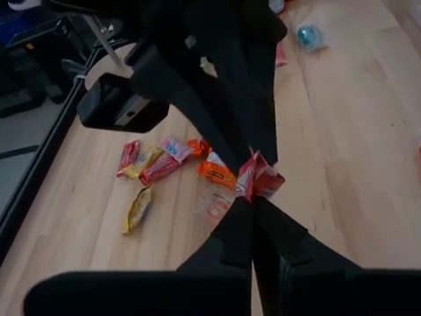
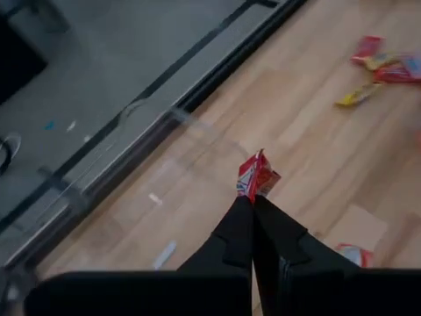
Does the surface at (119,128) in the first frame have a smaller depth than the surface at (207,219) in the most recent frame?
Yep
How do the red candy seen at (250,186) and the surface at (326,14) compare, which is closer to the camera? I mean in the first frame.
The red candy seen at (250,186)
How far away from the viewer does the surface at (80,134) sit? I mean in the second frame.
67.4 inches
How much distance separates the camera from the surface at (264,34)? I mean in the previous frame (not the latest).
5.8 inches
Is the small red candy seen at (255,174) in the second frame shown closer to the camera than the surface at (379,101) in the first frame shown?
Yep
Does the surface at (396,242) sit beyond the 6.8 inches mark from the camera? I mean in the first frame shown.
Yep
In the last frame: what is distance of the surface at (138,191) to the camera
15.1 inches
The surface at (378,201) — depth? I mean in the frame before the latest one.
9.5 inches
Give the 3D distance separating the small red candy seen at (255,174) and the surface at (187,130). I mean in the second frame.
12.3 inches
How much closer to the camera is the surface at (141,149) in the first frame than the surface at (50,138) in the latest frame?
53.6 inches
